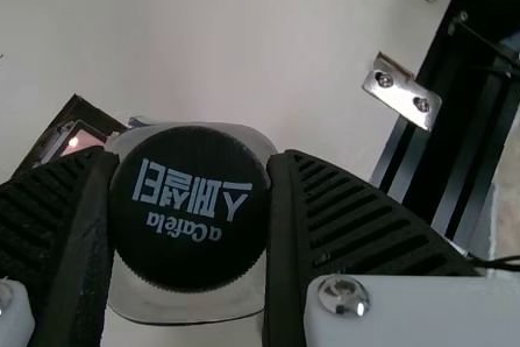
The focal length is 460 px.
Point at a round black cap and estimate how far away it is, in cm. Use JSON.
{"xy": [190, 190], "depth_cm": 10.8}
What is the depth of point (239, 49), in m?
0.351
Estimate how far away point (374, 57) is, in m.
0.380
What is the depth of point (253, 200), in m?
0.110
